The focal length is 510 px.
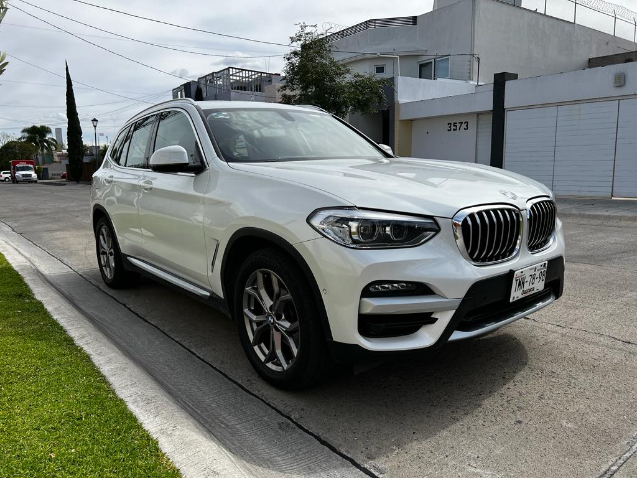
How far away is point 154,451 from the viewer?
2.30 metres

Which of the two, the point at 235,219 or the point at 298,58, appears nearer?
the point at 235,219

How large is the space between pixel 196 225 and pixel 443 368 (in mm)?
1893

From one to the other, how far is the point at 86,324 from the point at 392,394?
8.34 ft

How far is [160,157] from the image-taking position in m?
3.54

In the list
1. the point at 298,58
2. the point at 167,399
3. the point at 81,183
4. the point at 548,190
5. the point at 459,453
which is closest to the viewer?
the point at 459,453

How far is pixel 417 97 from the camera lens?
80.7 ft

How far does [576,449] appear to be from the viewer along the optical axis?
239 cm

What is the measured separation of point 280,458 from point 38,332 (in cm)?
242

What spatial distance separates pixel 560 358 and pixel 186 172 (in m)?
2.87

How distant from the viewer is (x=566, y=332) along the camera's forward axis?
387cm

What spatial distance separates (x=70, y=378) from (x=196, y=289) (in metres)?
1.00

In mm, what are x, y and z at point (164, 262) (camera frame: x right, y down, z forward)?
(-1237, 187, 4109)

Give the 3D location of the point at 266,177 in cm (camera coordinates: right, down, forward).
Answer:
(-31, -36, 302)

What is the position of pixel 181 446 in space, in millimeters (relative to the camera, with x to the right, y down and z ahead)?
(-634, 959, 2363)

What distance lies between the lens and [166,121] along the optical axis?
4.43m

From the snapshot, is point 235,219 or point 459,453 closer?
point 459,453

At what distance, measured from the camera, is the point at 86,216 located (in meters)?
13.0

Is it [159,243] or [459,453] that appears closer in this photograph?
[459,453]

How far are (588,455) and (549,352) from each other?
1.23m

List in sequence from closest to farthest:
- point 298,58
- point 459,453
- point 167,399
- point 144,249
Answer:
1. point 459,453
2. point 167,399
3. point 144,249
4. point 298,58

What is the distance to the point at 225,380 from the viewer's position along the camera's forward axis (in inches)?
128

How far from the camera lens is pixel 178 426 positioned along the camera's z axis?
2.55 m
